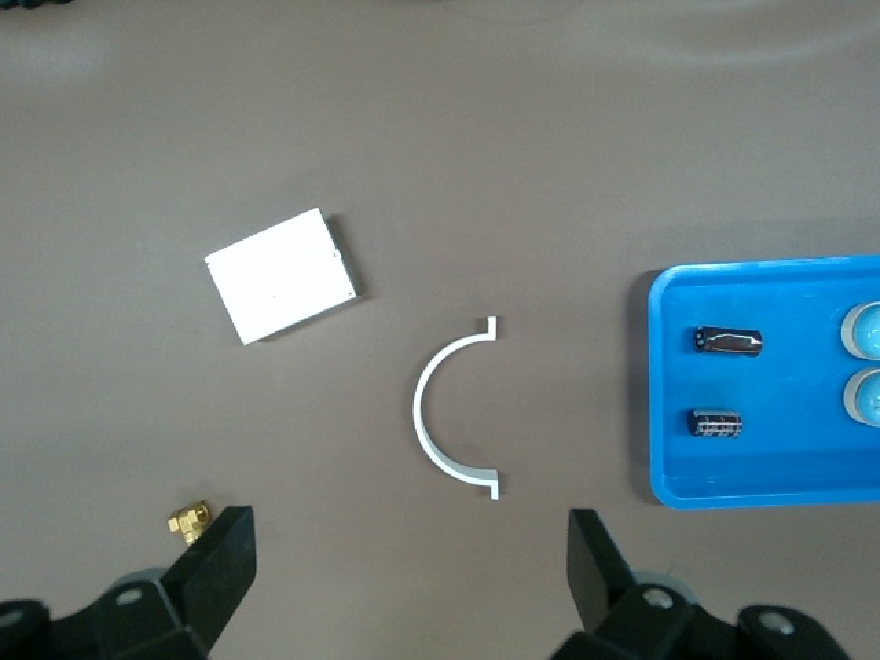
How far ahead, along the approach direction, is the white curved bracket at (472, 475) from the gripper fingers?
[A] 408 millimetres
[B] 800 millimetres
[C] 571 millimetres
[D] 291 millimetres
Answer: A
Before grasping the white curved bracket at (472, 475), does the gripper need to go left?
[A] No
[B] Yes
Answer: A
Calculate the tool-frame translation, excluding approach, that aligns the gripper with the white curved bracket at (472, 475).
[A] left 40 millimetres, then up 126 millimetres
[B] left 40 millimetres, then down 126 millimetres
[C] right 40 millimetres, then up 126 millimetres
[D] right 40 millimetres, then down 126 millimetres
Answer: D
